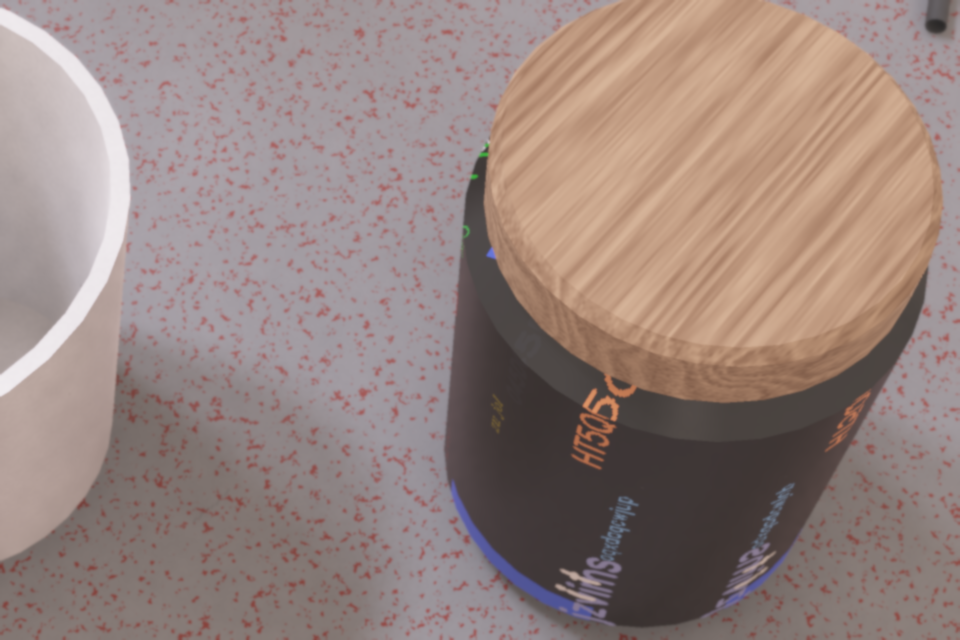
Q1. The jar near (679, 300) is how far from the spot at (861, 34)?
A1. roughly 0.191 m

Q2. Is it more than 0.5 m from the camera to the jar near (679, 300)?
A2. no

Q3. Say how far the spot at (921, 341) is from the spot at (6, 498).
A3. It's about 0.193 m.

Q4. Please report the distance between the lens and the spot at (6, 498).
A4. It's 0.294 m away.

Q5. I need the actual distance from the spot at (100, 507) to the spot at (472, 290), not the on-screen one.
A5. Roughly 0.110 m.

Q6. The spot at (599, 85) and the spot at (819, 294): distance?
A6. Around 0.047 m.

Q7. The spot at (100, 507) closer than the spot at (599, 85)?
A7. no

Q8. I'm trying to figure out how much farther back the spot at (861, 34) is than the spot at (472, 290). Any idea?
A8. 0.142 m.

